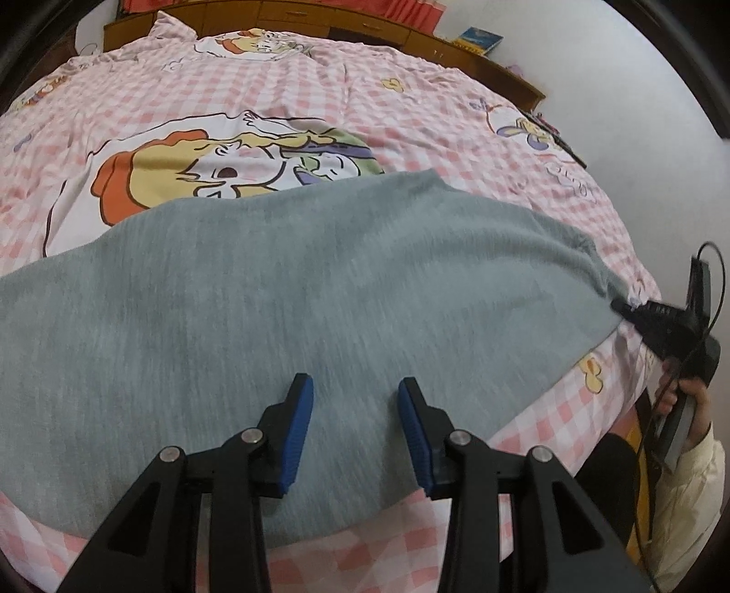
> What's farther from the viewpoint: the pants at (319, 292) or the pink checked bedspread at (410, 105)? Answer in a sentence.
Between the pants at (319, 292) and the pink checked bedspread at (410, 105), the greater distance from the camera belongs to the pink checked bedspread.
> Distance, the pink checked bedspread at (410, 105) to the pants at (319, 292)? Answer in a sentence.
The pants at (319, 292) lie at a distance from the pink checked bedspread at (410, 105) of about 44.7 cm.
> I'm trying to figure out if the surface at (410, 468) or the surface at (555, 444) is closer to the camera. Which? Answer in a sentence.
Of the surface at (410, 468) and the surface at (555, 444), the lower depth value goes to the surface at (410, 468).
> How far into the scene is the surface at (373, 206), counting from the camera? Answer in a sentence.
The distance between the lens and the surface at (373, 206) is 18.2 cm.
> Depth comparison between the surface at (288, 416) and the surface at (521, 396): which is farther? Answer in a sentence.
Of the surface at (288, 416) and the surface at (521, 396), the more remote from the camera is the surface at (521, 396).
